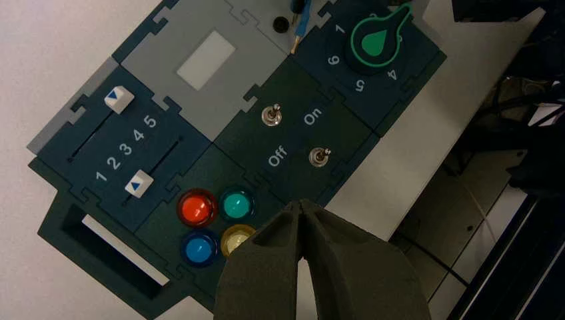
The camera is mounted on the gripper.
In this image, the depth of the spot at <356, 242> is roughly 9 cm.
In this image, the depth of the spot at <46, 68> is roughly 31 cm.
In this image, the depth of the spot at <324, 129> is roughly 26 cm.
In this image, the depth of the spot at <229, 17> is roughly 25 cm.
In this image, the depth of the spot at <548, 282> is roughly 29 cm.
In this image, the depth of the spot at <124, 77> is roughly 24 cm.
